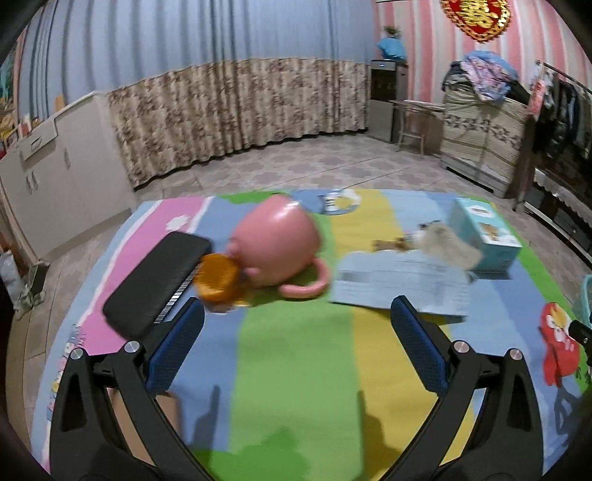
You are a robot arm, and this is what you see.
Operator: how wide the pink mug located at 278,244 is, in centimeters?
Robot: 9.9 cm
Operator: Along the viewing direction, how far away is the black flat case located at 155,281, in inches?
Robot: 8.3 in
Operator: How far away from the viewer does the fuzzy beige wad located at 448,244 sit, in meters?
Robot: 0.221 m
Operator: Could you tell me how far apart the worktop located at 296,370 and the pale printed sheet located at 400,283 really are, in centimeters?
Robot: 11.4 cm
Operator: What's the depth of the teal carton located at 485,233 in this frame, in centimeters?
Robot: 20.3 cm
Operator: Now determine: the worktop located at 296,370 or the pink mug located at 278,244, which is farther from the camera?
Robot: the pink mug
